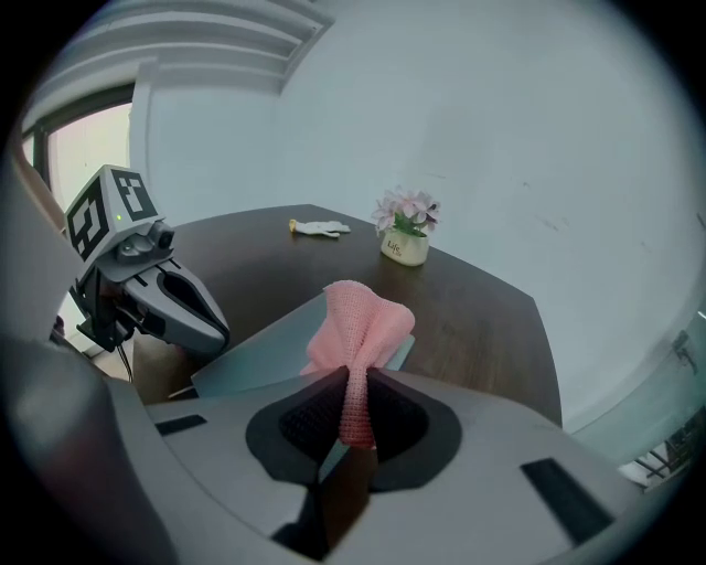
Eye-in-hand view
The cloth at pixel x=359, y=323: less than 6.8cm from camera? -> No.
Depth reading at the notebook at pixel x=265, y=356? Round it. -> 16cm.
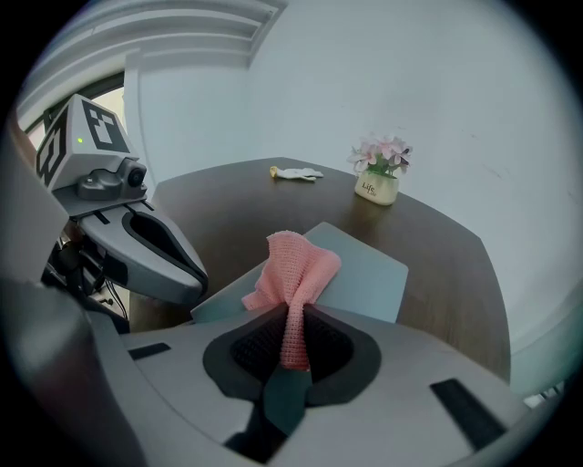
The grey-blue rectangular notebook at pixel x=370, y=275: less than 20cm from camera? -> Yes.
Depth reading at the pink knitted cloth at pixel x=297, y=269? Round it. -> 12cm.
